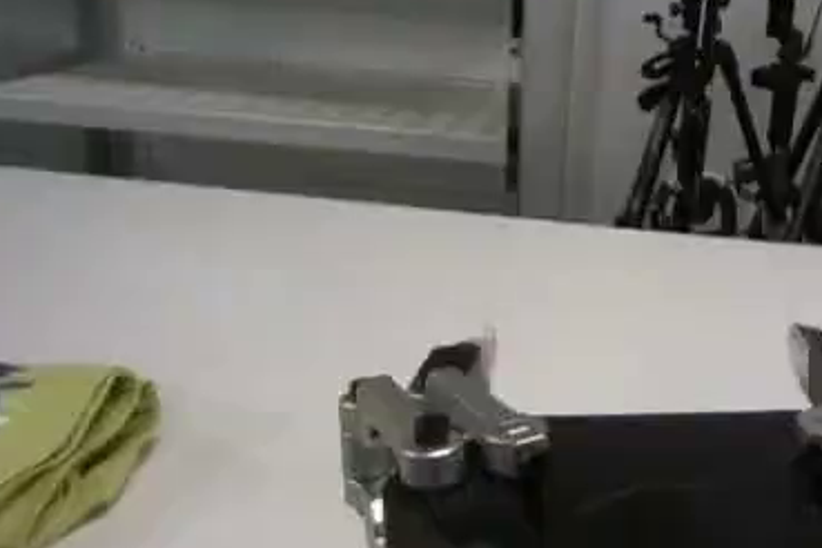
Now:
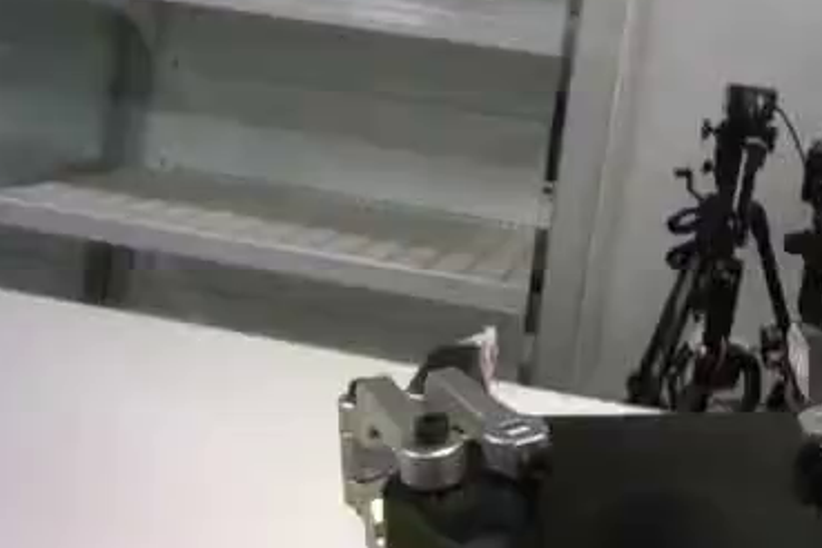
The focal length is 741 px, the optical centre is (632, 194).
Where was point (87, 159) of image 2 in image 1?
[66, 50]
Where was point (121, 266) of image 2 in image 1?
[122, 148]
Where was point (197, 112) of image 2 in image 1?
out of view
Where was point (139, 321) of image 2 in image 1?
[146, 188]
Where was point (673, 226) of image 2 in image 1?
[646, 71]
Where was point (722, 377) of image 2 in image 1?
[700, 209]
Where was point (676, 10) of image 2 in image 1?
out of view
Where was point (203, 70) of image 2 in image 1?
out of view
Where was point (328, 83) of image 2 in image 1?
out of view
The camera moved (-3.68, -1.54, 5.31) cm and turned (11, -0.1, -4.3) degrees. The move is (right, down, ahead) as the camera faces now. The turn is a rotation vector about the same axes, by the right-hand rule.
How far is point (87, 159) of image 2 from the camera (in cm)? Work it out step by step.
In image 1: (66, 50)
Lens distortion: too large to triangulate
Depth by eye ≈ 137.4 cm
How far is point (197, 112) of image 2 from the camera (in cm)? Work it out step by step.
In image 1: out of view, so can't triangulate
Depth by eye ≈ 143.0 cm
